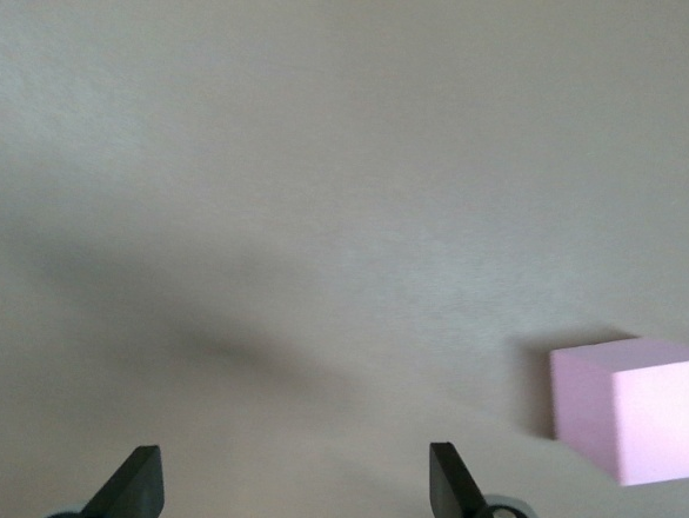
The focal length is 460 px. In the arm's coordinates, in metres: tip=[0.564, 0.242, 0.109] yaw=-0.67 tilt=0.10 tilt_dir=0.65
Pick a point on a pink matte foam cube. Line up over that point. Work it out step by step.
Pink matte foam cube: pixel (628, 393)
Where the gripper would land: (303, 378)
Offset right in the picture ≈ 0.165 m
Offset up in the picture ≈ 0.001 m
Picture right, in the arm's axes = (cos(yaw), sin(yaw)) = (cos(-0.67), sin(-0.67)) = (0.784, -0.621)
Picture up, in the arm's axes = (-sin(yaw), cos(yaw)) = (0.621, 0.784)
Move = offset right × picture right + offset up × picture up = 0.165 × (0.784, -0.621) + 0.001 × (0.621, 0.784) = (0.130, -0.102) m
New position = tip + move = (0.564, 0.242) + (0.130, -0.102) = (0.694, 0.140) m
Length of the move = √(0.130² + (-0.102)²) = 0.165 m
Lined up before the move (within 0.02 m)? 0.165 ≥ 0.02, so no
